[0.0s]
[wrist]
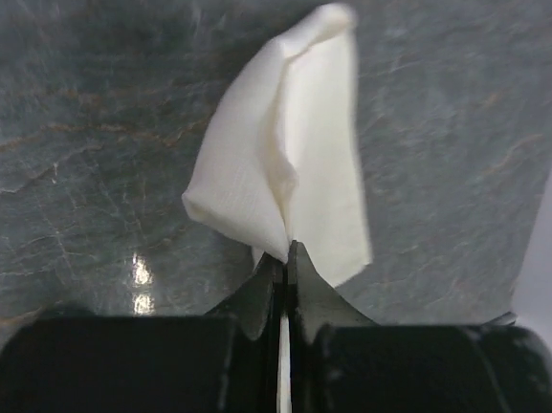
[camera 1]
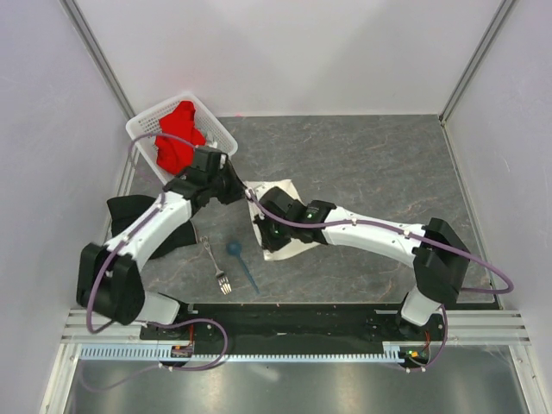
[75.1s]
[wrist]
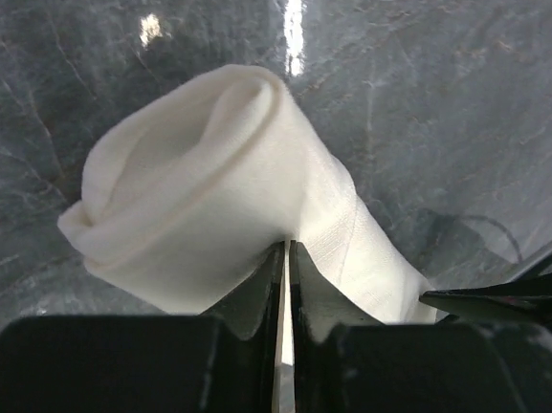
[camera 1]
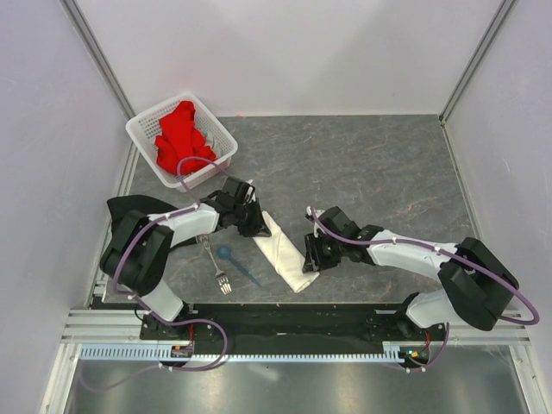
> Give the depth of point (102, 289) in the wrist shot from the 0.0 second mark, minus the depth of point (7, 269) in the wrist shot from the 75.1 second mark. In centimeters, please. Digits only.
13.2
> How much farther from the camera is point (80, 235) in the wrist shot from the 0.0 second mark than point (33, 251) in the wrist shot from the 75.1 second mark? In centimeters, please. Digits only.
11.4
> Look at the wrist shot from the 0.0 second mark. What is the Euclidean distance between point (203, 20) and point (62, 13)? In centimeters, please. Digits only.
7.8
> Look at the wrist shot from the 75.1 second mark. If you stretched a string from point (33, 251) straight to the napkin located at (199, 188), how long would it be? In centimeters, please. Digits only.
5.5
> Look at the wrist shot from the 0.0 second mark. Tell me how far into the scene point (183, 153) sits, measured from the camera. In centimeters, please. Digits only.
25.5
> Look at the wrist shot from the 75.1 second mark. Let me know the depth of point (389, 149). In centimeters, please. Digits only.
19.3
